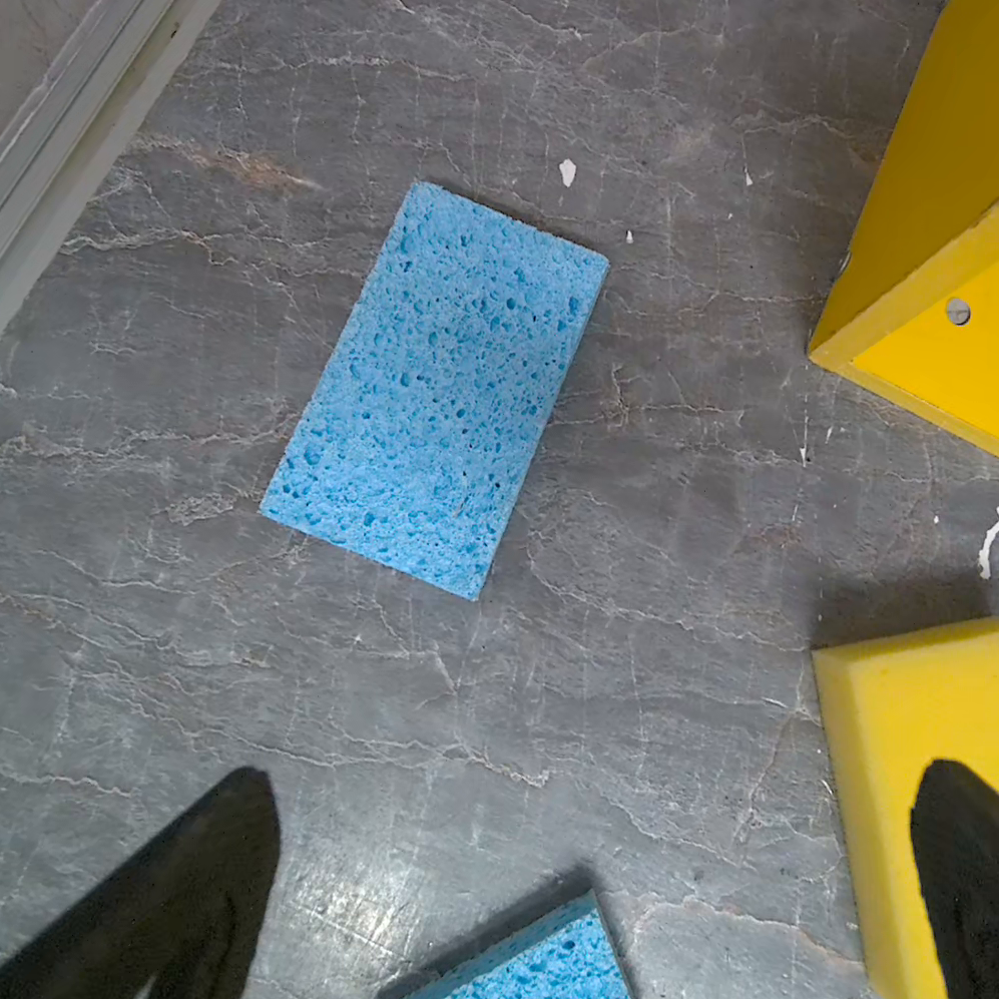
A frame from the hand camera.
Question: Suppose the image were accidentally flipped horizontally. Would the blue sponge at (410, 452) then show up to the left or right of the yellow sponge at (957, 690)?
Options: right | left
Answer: right

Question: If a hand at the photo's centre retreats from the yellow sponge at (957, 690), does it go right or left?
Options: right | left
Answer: left

